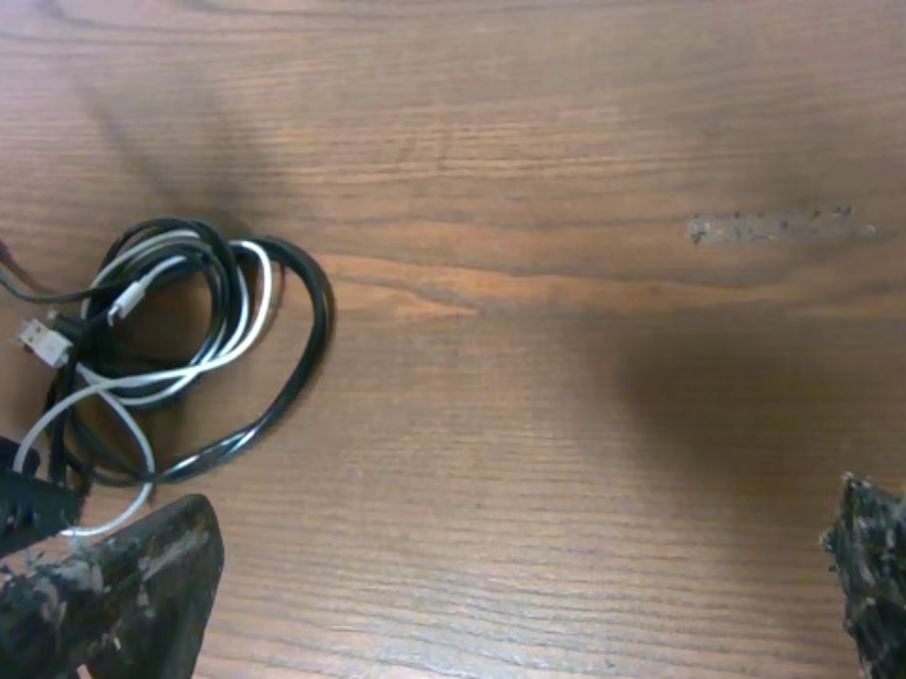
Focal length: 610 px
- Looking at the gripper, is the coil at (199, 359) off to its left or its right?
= left
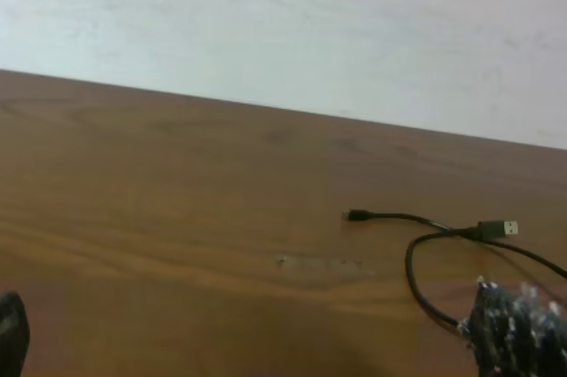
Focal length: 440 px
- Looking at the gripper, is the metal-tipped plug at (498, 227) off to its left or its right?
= right
